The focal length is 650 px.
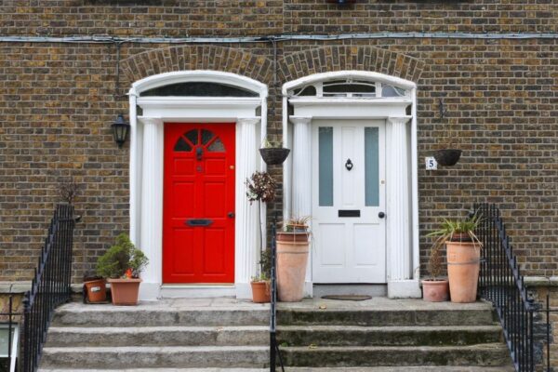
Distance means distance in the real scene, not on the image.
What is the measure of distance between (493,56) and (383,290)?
10.5 ft

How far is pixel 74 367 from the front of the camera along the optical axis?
6512mm

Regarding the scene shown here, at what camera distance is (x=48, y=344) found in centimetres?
673

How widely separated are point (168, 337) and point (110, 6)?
163 inches

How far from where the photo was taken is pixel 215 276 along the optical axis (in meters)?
8.14

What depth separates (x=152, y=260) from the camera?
25.9 ft

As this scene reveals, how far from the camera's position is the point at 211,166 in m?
8.19

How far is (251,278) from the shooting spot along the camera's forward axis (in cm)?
783

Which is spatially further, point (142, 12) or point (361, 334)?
point (142, 12)

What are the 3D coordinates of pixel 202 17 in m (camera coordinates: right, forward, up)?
(-0.95, 8.08, 2.10)

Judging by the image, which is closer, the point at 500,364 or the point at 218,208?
the point at 500,364

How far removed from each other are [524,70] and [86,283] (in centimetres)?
588

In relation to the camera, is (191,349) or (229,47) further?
(229,47)

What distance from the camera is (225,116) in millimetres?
8055

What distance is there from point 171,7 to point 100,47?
100 centimetres

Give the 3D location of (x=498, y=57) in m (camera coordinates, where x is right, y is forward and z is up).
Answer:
(2.72, 8.05, 1.60)

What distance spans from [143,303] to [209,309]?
948 millimetres

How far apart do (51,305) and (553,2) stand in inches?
274

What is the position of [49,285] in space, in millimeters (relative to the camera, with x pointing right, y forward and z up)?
(-2443, 6930, -1056)

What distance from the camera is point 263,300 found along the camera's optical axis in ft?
24.7

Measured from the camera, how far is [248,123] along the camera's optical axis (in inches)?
317
